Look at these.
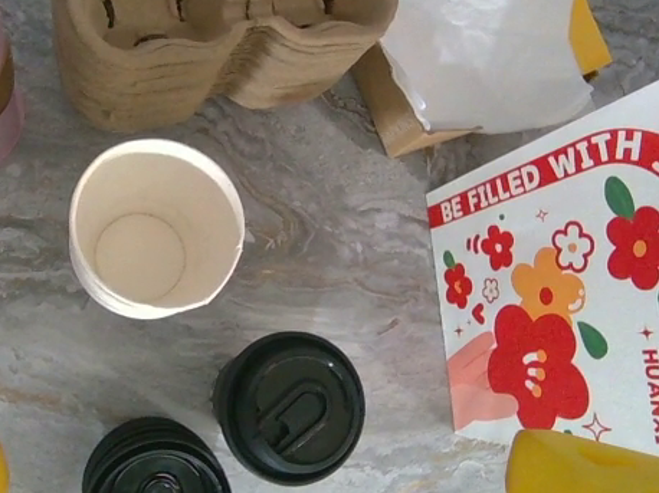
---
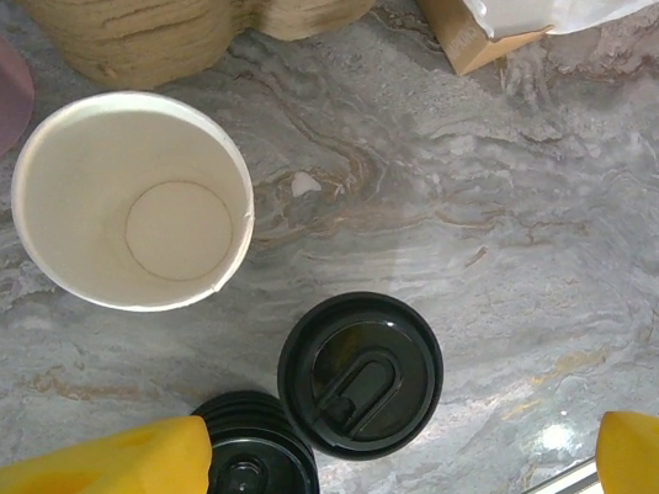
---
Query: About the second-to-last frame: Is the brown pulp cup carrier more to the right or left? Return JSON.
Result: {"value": "left"}
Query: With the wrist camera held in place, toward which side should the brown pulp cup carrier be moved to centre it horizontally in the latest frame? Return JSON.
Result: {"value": "right"}
